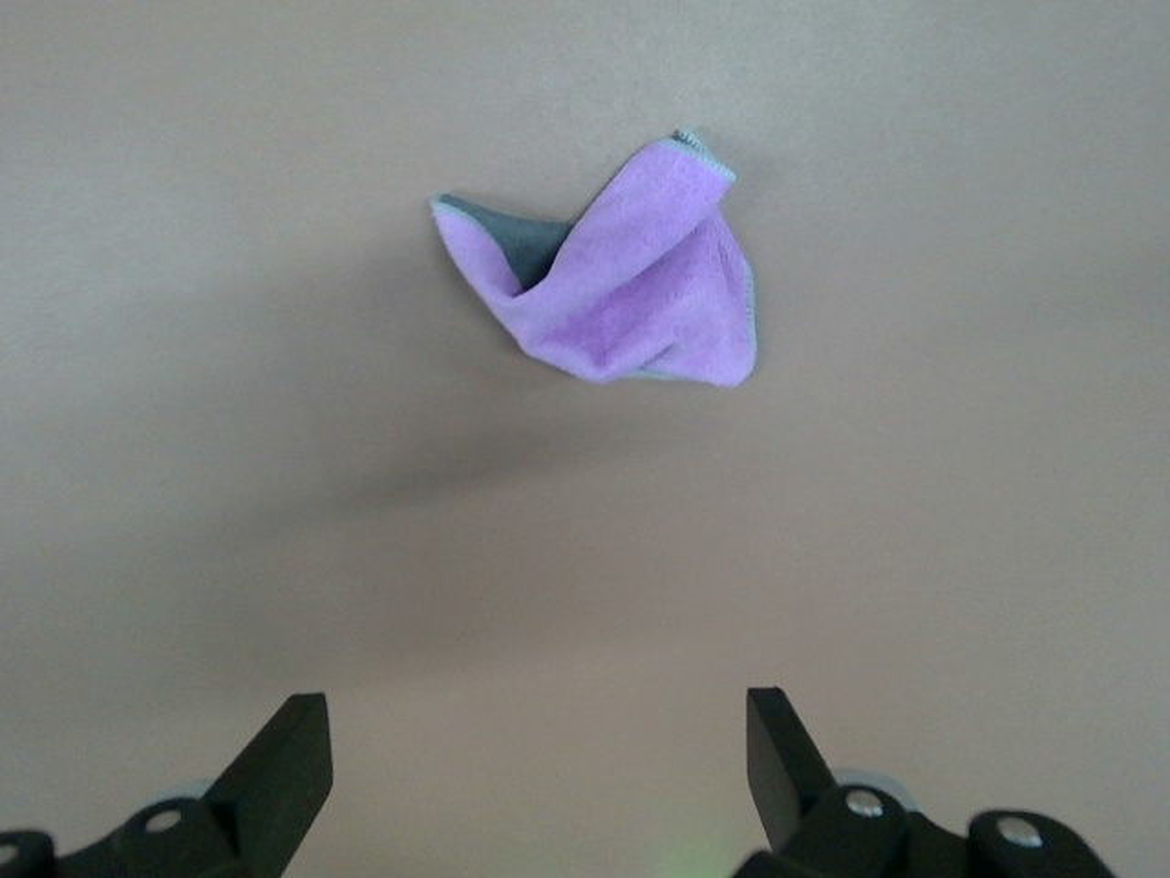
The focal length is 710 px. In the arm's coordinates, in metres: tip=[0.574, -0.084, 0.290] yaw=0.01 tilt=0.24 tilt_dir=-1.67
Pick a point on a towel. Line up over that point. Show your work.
Towel: at (631, 291)
Spot straight below the gripper: (578, 374)
Error right in the image ≈ 0.031 m
Error up in the image ≈ 0.055 m
Image right, in the arm's axes = (cos(yaw), sin(yaw)) = (cos(0.01), sin(0.01)) = (1.000, 0.010)
Image up, in the arm's axes = (-sin(yaw), cos(yaw)) = (-0.010, 1.000)
Move = error right * image right + error up * image up = 0.031 * (1.000, 0.010) + 0.055 * (-0.010, 1.000) = (0.030, 0.055) m
Target = tip + move = (0.574, -0.084) + (0.030, 0.055) = (0.604, -0.029) m
Length of the move = sqrt(0.030^2 + 0.055^2) = 0.063 m
Lined up before the move (within 0.02 m)? 0.063 >= 0.02, so no
